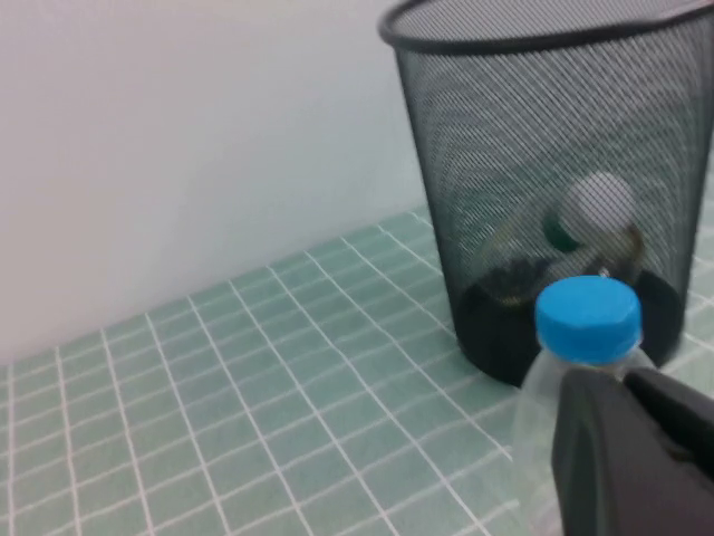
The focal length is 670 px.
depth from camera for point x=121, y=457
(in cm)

54.4 cm

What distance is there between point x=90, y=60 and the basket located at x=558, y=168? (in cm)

44.2 cm

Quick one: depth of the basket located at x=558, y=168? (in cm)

40.0 cm

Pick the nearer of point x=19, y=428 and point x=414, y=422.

point x=414, y=422

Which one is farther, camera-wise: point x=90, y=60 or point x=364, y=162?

point x=364, y=162

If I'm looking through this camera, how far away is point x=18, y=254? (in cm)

66.9 cm

